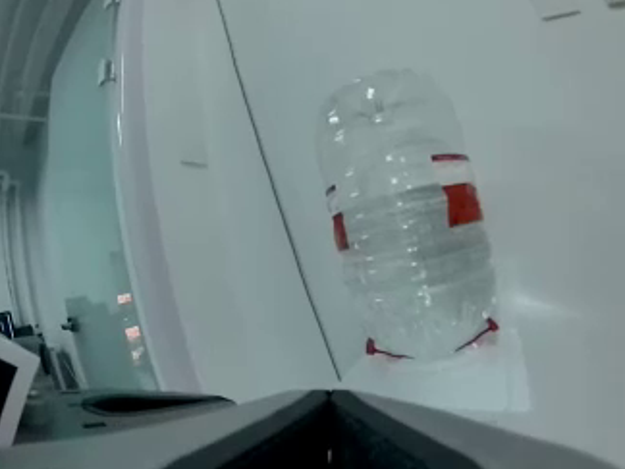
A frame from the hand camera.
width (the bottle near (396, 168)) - 8.8 inches
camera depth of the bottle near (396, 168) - 15.5 inches
